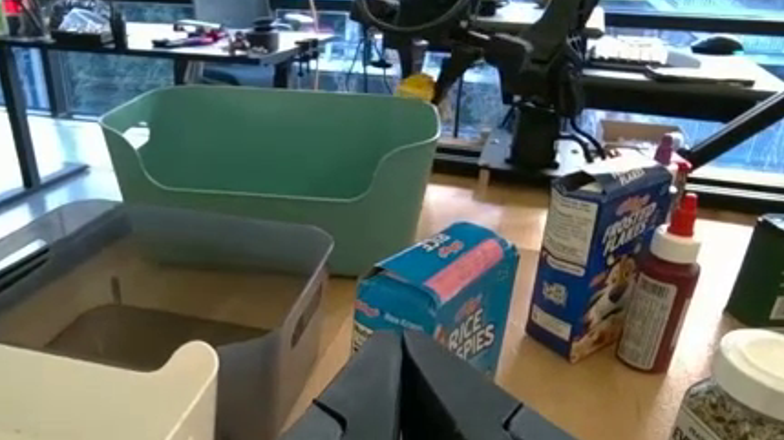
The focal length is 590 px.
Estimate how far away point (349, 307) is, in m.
0.457
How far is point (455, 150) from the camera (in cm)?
78.4
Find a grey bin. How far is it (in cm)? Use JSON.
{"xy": [117, 282], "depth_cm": 44.2}
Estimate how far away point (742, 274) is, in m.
0.448
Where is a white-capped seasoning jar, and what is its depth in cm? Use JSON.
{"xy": [762, 411], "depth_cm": 21.4}
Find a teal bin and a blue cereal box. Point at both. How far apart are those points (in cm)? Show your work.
Teal bin: pixel (271, 154), depth ≈ 61.0 cm
Blue cereal box: pixel (609, 199), depth ≈ 35.1 cm
Gap in the image plane ≈ 24.1 cm
Depth gap = 61.0 - 35.1 = 25.9 cm
Straight-line distance = √(gap in the image plane² + depth gap²) = √(24.1² + 25.9²) = 35.4 cm
